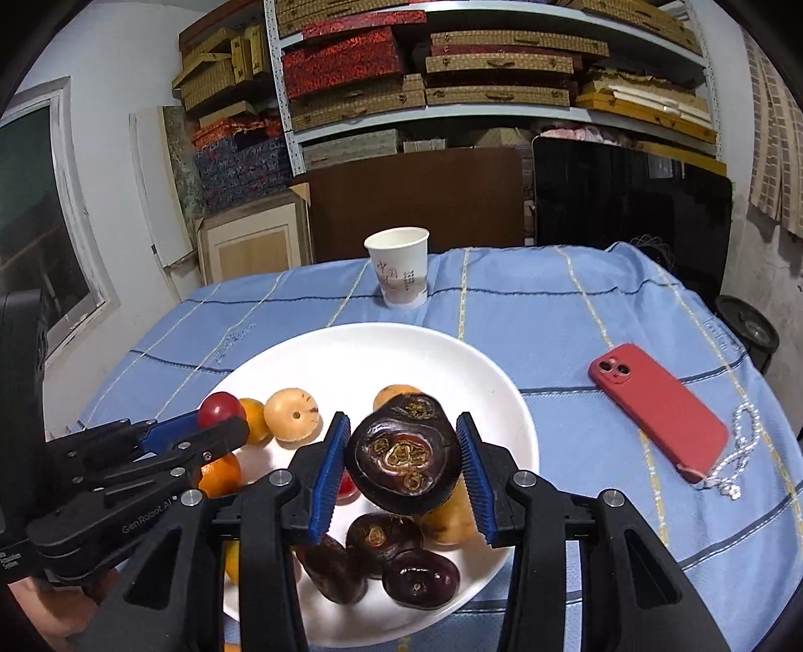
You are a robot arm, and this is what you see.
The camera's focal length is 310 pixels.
<question>Suppose the image were accidentally flipped top-to-bottom. On which side of centre would the red phone then be, left or right?</question>
<answer>Right.</answer>
<question>After the wrist spins the camera half a turn around its viewing axis, where would the red phone be relative to the paper cup: right or left?</question>
<answer>Left.</answer>
<question>Left or right: which direction should I push the dark monitor to close its gap with the photo's centre line?</question>
<answer>Left.</answer>
<question>If the paper cup tows the dark monitor behind it, which way is the pair heading in the image, right or left?</question>
<answer>Left.</answer>
